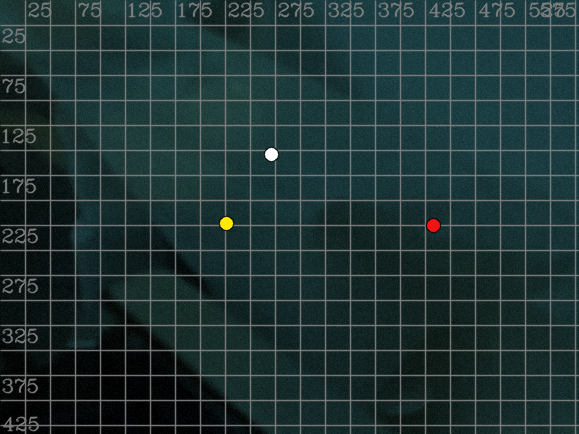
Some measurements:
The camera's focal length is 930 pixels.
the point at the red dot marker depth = 15 centimeters
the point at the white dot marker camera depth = 14 centimeters
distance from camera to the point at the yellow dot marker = 14 centimeters
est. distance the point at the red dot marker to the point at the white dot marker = 3 centimeters
